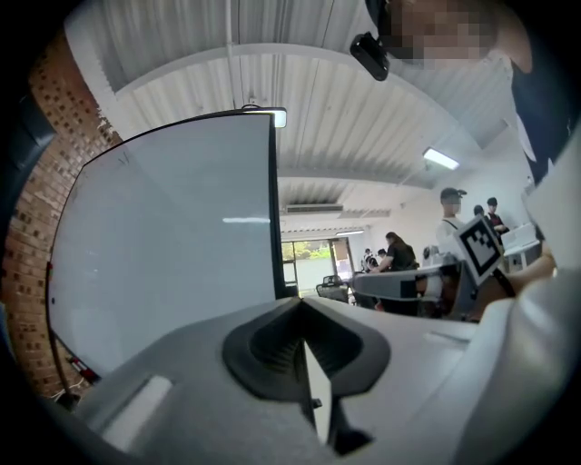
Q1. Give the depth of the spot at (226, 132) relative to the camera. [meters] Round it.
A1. Approx. 0.32m

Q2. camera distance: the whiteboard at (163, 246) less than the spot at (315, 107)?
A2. Yes

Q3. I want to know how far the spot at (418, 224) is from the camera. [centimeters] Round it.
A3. Approx. 301cm

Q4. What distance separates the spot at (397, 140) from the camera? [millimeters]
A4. Approx. 1544mm

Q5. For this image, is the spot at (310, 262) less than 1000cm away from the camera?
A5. Yes

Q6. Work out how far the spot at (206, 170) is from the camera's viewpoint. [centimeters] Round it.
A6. Approx. 27cm

